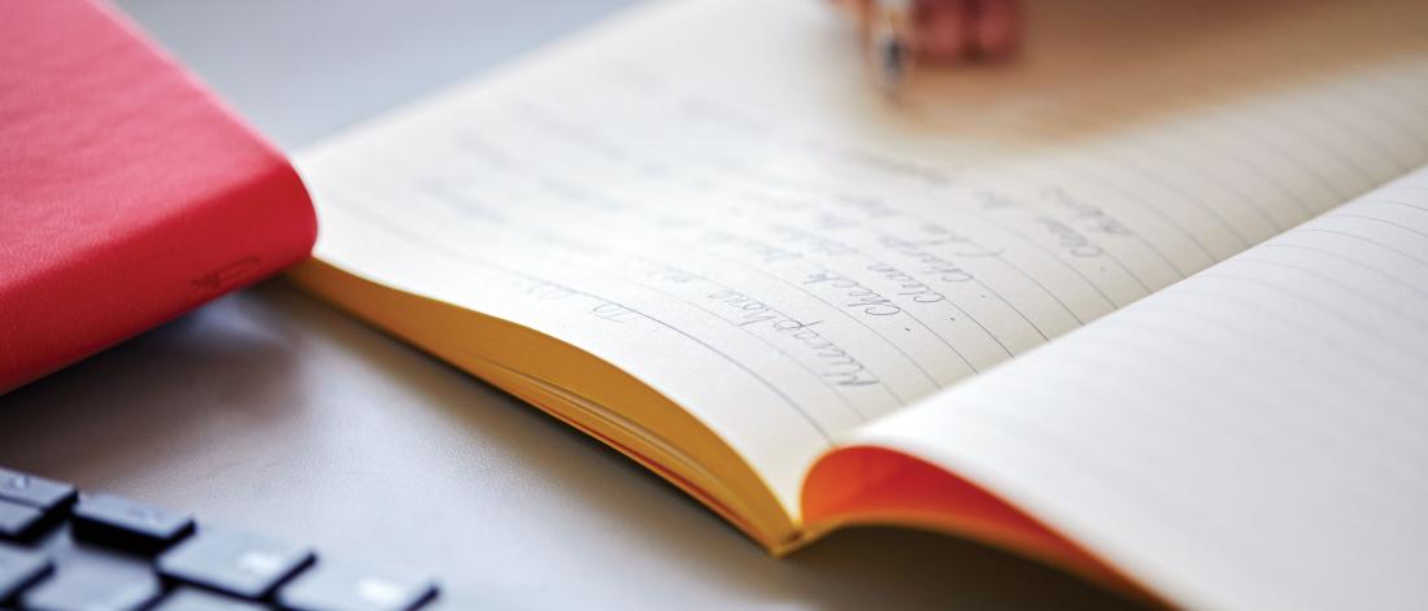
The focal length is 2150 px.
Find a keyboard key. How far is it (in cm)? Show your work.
Position in the image: (233, 562)
Edge pixels: (159, 559), (309, 563)
Size in the image = √((309 - 159)² + (563 - 559)²) = 150 px
Actual size ≈ 1.7 cm
Depth = focal length · actual size / size in the image = 2150 · 1.7 / 150 = 24.4 cm
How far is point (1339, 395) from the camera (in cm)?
24.7
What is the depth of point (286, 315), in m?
0.317
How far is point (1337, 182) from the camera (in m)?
0.310
